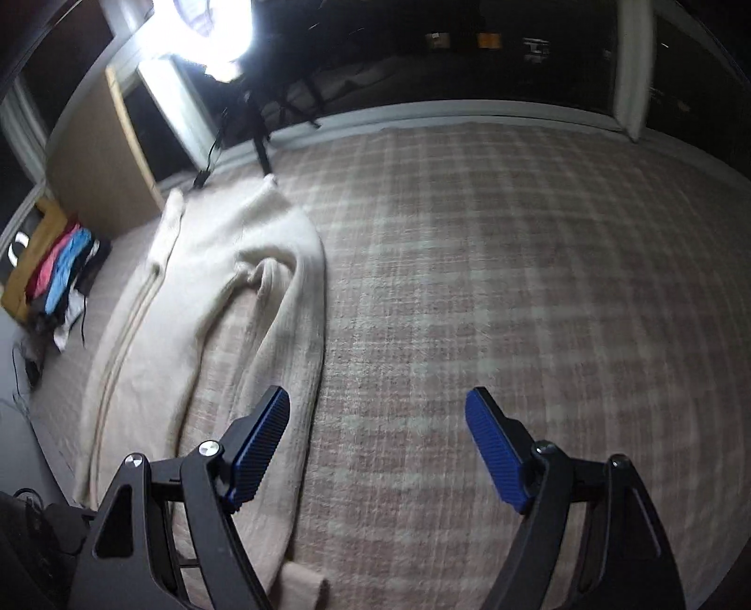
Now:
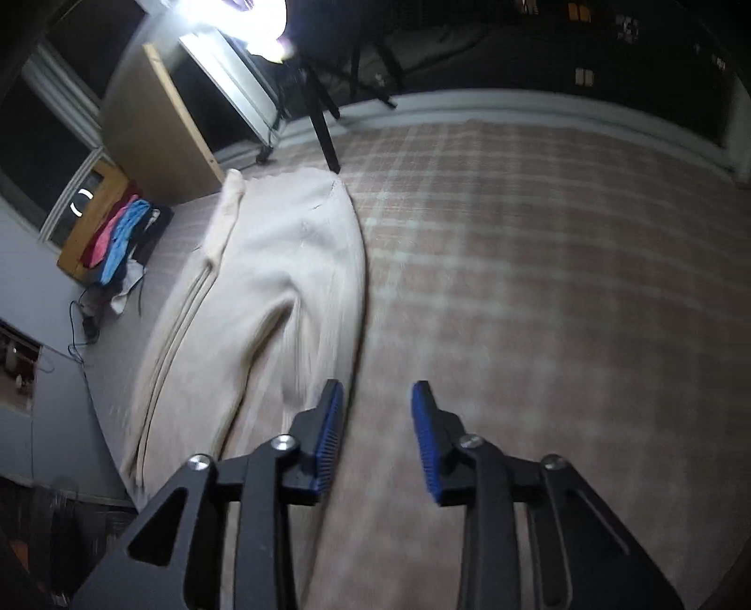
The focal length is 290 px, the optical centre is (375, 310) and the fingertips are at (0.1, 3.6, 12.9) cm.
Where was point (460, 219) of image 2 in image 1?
[383, 194]
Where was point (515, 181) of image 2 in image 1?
[426, 163]
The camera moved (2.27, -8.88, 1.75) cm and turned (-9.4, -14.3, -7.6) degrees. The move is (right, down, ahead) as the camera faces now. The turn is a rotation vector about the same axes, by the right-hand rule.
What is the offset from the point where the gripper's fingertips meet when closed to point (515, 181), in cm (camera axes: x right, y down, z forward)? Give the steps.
Match in image 1: (426, 163)
Lens distortion: significant, but it mostly cancels in the depth
With the camera's turn undone = (426, 163) rotated by (9.4, 14.3, 7.6) degrees = (544, 94)
Disparity in y = 94 - 181 = -87 px
Pixels from centre = 94 - 310 = -216 px
Depth = (focal length * move down - pixels from centre * move ahead) / disparity = (290 * (-8.88) - (-216) * 1.75) / (-87) = (-2575.2 - (-378)) / (-87) = -2197.2 / (-87) = 25.3 cm
Right of the camera ~ 14.5 cm
Down from the camera ~ -13.3 cm
Offset = (right, down, depth) - fingertips = (14.5, -13.3, 25.3) - (0.1, 3.6, 12.9) = (14.4, -16.9, 12.4) cm
Between the fingers? no
